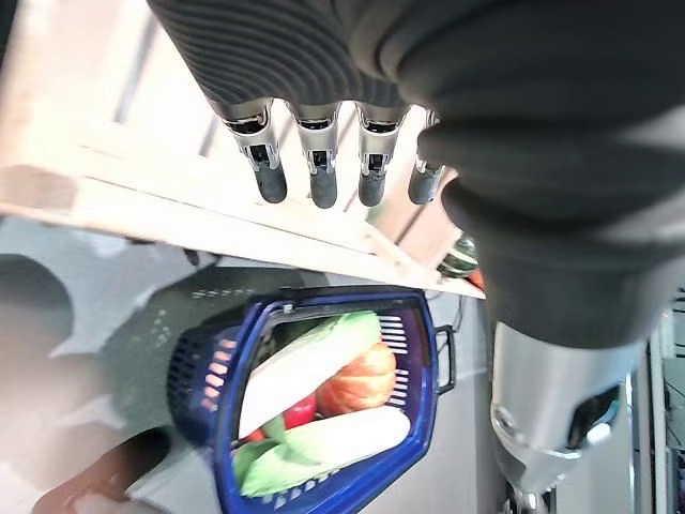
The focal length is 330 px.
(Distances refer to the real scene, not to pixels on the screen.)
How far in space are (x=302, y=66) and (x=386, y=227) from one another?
471 mm

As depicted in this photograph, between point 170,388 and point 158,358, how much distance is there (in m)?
0.15

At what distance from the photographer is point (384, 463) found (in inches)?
23.36

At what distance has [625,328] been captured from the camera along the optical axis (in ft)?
0.23

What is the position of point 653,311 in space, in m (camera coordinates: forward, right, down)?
(0.067, 0.060, 0.007)

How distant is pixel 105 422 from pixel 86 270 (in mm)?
267

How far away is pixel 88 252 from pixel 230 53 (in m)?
0.64

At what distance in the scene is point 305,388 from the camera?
0.53 metres

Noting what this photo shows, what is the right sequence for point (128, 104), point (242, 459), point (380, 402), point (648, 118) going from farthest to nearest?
point (380, 402) > point (242, 459) > point (128, 104) > point (648, 118)

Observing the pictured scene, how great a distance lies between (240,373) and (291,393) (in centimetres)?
14.7

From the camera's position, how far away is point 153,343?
0.64 metres

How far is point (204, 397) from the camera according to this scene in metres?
0.43

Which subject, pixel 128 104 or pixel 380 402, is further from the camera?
pixel 380 402

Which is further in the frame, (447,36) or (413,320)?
(413,320)

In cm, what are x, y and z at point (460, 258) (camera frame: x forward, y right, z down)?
(52.9, 17.4, -2.9)

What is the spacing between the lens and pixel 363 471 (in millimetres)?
563

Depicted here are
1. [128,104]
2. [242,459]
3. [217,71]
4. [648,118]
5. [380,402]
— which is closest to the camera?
[648,118]

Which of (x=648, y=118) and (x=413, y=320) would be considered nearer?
(x=648, y=118)

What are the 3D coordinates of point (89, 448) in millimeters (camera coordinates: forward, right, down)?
(575, -446, 292)

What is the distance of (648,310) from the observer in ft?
0.22

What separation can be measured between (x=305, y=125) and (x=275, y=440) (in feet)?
1.67

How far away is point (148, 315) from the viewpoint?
2.072ft

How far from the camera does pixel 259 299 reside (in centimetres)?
41.5
